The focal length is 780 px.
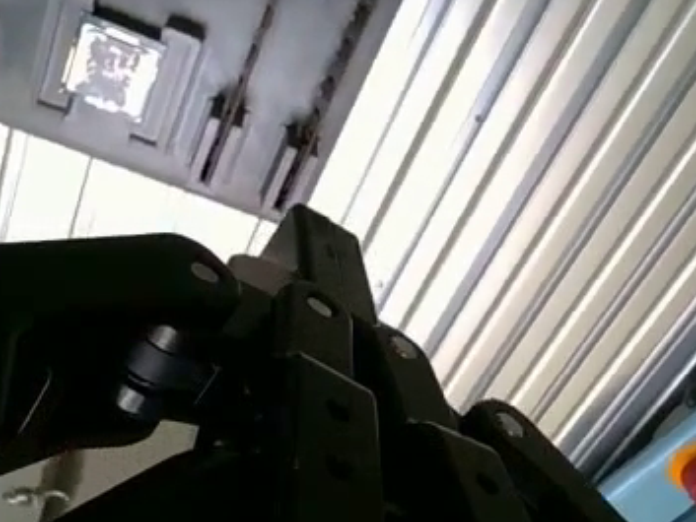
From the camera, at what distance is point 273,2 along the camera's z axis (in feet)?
1.079

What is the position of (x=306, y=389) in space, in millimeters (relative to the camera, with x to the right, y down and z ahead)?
(-5, 15, 91)

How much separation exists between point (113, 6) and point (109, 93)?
36mm

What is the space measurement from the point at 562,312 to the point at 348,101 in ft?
0.552

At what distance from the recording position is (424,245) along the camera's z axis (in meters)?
0.402

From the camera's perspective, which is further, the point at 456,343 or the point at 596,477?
the point at 596,477

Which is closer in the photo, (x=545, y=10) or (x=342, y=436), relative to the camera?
(x=342, y=436)

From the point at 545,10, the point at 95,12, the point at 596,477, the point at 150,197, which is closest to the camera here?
the point at 95,12

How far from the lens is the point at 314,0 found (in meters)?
0.330

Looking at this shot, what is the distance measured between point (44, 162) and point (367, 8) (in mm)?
169

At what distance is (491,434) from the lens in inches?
4.53

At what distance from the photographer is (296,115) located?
35.4cm

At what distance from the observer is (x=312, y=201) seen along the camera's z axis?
386 millimetres

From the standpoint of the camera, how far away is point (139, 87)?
0.333 m

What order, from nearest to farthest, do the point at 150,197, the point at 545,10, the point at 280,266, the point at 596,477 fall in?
1. the point at 280,266
2. the point at 545,10
3. the point at 150,197
4. the point at 596,477

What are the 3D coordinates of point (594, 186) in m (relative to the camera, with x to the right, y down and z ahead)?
(0.120, -0.036, 0.391)

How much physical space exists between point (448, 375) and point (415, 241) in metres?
0.090

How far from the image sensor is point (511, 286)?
0.418 m

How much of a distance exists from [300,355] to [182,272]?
0.068ft

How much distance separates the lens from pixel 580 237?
15.97 inches

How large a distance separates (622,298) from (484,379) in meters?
0.086

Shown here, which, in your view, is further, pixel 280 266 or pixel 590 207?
pixel 590 207

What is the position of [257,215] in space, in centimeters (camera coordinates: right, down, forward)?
(-4.4, -2.2, 37.9)
